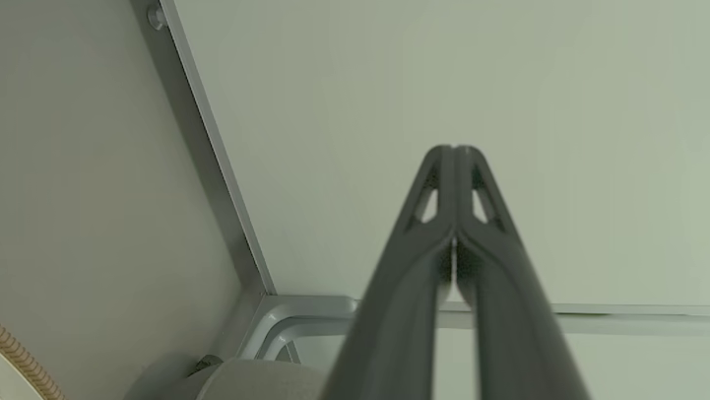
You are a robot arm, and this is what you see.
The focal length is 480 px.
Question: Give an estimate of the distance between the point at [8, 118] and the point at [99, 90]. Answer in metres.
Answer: 0.124 m

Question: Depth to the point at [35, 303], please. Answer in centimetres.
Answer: 57.3 cm

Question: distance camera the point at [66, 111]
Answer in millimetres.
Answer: 586 mm

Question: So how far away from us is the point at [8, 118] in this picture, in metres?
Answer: 0.523 m

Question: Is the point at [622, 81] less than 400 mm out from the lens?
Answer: no

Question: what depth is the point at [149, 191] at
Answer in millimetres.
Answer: 730 mm

